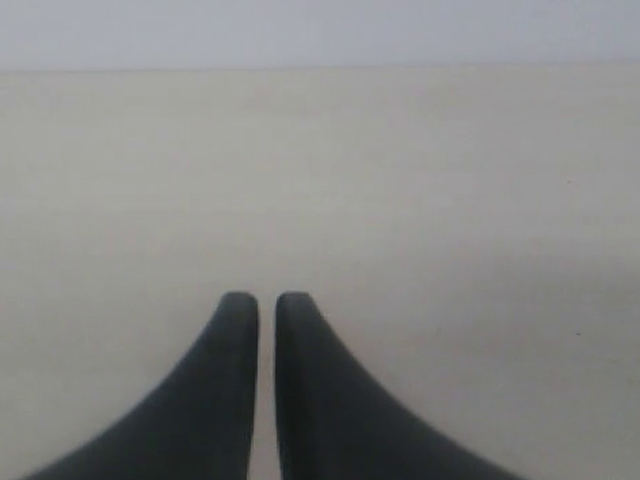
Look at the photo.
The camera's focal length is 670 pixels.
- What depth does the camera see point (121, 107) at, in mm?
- 614 millimetres.
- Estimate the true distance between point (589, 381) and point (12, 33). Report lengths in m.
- 0.606 metres.
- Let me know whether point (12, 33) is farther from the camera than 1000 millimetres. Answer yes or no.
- No.
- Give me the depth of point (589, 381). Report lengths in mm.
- 353 millimetres.
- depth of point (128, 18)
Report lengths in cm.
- 64.2 centimetres.
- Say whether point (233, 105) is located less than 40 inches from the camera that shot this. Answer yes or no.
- Yes.
